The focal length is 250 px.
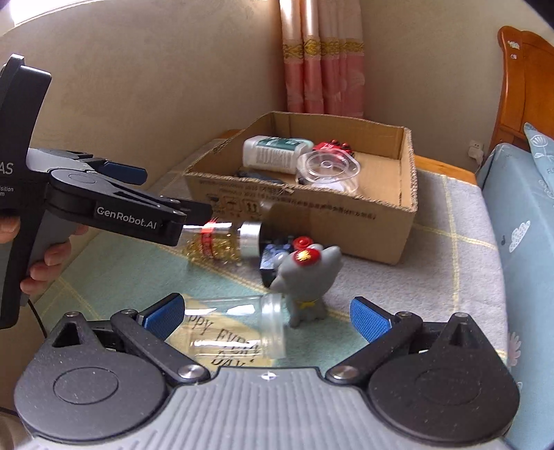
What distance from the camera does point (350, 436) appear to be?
0.117ft

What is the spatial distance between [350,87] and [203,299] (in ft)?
3.28

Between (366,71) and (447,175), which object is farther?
(366,71)

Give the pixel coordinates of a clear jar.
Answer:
(239, 329)

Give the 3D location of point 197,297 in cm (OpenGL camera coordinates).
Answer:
(-7.3, -6.2, -25.4)

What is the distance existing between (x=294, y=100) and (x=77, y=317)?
0.80m

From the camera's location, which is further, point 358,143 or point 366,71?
point 366,71

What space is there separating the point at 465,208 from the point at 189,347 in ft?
1.35

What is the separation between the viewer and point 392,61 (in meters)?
0.96

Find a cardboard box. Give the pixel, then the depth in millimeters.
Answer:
(391, 222), 216 millimeters

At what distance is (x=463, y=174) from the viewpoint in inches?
14.74

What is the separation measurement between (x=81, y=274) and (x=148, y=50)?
379 mm

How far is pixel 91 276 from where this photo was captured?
0.29m

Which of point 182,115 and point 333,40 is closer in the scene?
point 182,115

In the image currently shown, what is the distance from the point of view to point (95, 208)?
10.9 centimetres

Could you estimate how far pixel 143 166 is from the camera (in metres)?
0.41

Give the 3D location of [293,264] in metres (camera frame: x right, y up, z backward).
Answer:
(0.018, -0.020, -0.185)

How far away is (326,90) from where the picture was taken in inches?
28.43

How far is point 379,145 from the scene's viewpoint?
396mm
